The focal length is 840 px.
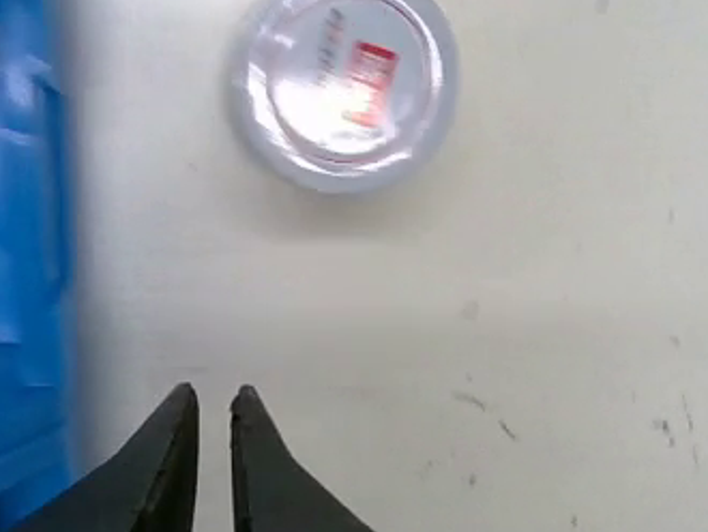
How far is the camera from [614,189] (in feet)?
1.150

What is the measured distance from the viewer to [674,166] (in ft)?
1.158

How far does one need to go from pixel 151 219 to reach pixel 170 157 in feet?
0.082

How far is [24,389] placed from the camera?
0.873 feet

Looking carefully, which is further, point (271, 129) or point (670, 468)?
point (670, 468)

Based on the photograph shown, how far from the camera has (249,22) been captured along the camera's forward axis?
0.315 m

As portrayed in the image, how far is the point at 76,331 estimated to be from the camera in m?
0.324

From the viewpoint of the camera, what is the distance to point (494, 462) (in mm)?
364

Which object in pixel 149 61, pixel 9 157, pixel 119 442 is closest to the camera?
pixel 9 157

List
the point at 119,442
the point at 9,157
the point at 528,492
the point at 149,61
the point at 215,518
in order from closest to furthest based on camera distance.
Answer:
the point at 215,518 → the point at 9,157 → the point at 149,61 → the point at 119,442 → the point at 528,492

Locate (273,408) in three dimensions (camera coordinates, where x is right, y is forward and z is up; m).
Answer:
(-0.034, 0.344, -0.059)

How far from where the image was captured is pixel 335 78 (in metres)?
0.324

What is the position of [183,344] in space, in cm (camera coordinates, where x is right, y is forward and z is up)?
(-6.9, 33.2, -3.2)

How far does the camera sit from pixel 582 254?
1.160ft

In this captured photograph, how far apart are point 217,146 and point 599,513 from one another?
0.750 ft

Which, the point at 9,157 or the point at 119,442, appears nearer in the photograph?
the point at 9,157

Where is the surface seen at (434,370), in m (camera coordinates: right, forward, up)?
(0.032, 0.352, -0.043)

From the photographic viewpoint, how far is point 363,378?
1.141ft

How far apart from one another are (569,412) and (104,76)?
234 mm

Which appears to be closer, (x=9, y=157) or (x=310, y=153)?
(x=9, y=157)

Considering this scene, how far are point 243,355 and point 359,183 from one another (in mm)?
82

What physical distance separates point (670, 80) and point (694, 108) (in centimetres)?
1.5

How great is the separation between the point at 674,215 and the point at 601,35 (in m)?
0.078
